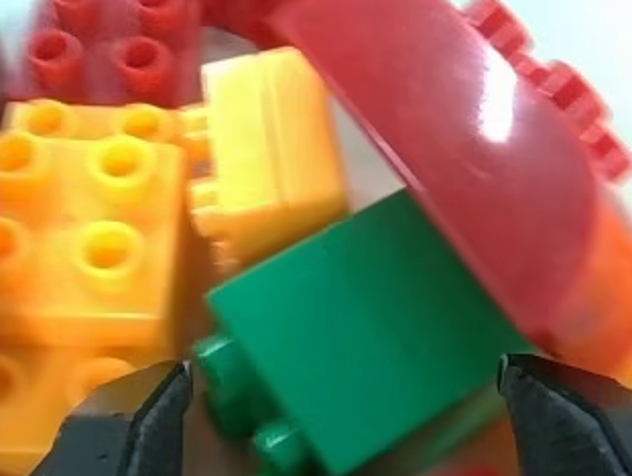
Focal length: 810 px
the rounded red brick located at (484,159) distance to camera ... 8.6 cm
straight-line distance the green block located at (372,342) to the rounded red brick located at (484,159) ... 3.0 cm
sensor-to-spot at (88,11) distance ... 14.8 cm
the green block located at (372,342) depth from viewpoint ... 10.4 cm
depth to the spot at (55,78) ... 14.0 cm
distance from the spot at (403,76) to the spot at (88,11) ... 7.8 cm
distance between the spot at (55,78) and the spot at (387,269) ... 6.9 cm
